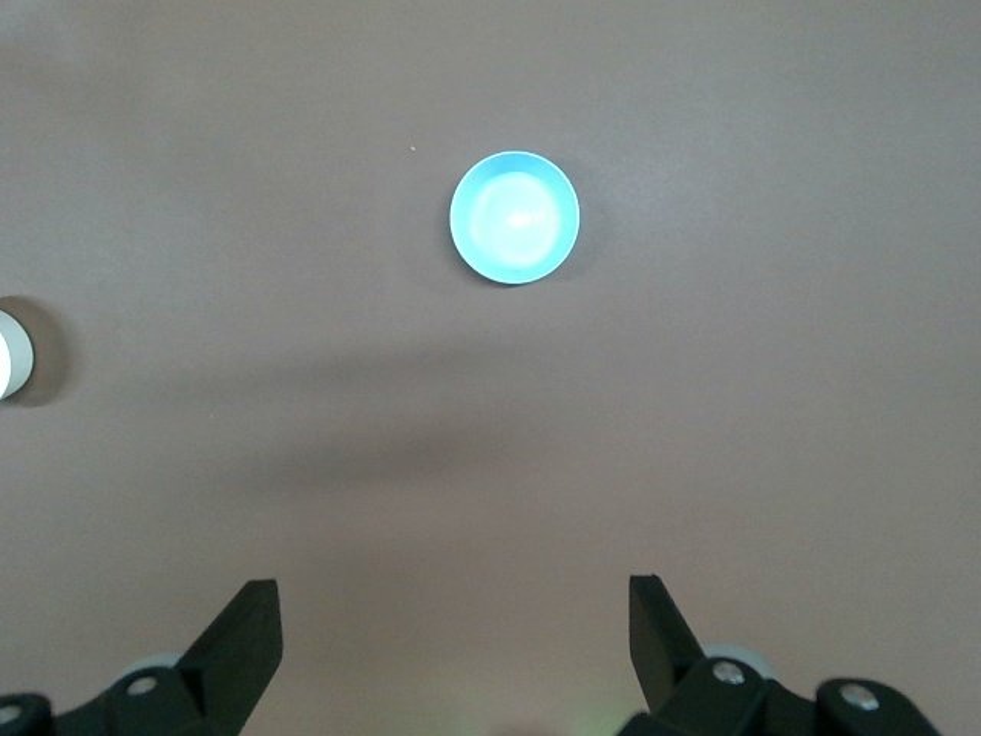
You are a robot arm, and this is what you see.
### For my lab report, what is the width of the blue bowl at column 517, row 220, in m?
From the image, the width of the blue bowl at column 517, row 220 is estimated at 0.126 m.

### Please estimate how far the blue bowl at column 517, row 220 lies from the white bowl at column 8, row 350. (Unit: m)
Between the blue bowl at column 517, row 220 and the white bowl at column 8, row 350, the distance is 0.526 m.

